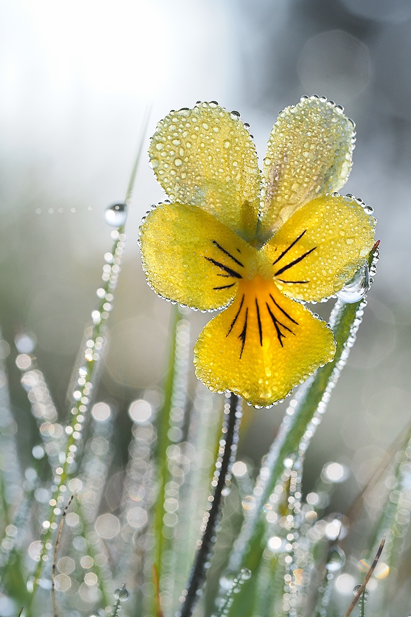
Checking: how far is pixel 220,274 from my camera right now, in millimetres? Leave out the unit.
55
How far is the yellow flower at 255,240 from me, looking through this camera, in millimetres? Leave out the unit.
58
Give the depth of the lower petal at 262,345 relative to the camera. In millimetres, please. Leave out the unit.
54
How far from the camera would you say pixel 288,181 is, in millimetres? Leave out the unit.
56
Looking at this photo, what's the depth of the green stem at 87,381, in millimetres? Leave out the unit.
63
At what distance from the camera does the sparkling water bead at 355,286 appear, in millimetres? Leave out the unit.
54
